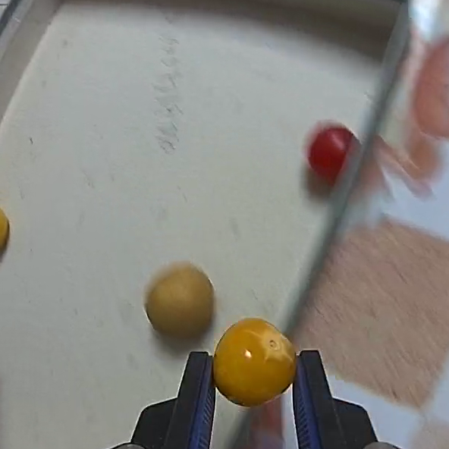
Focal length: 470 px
Q: With a barrier placed midway between the red cherry tomato at <331, 144> and the yellow tomato at <255, 360>, which side of it in the image, right or left, would the arm reach to grab the red cherry tomato at <331, 144>?
[1] right
[2] left
A: 1
Q: If the image were wrongly displayed as its mirror image, which way would one look from the yellow tomato at <255, 360> to find the red cherry tomato at <331, 144>, right or left?
[1] left
[2] right
A: 1
Q: With view-space z negative in front of the camera, would the yellow tomato at <255, 360> or the red cherry tomato at <331, 144> have a z of smaller magnitude? Select the yellow tomato at <255, 360> or the red cherry tomato at <331, 144>.
[1] the red cherry tomato
[2] the yellow tomato
A: 2
